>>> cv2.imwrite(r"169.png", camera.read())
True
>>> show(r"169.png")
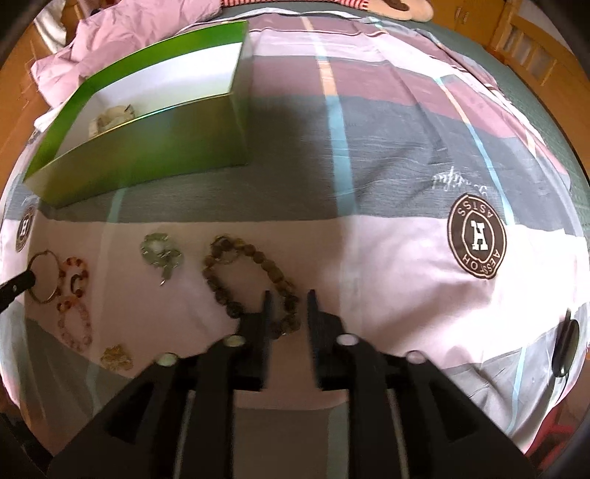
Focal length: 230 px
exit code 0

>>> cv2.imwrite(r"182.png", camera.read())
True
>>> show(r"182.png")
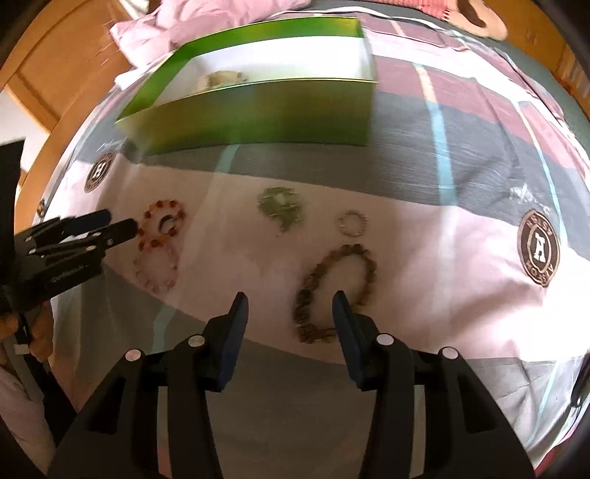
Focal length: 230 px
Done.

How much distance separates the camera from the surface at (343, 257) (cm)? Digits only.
16.1
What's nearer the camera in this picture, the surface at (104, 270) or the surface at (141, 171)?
surface at (104, 270)
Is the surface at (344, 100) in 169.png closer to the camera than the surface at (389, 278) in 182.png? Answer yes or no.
no
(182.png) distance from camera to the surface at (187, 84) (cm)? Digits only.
27.7
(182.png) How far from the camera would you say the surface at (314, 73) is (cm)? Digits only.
24.5
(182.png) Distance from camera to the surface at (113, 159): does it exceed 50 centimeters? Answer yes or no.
no
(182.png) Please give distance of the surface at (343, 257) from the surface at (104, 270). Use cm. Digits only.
25.5
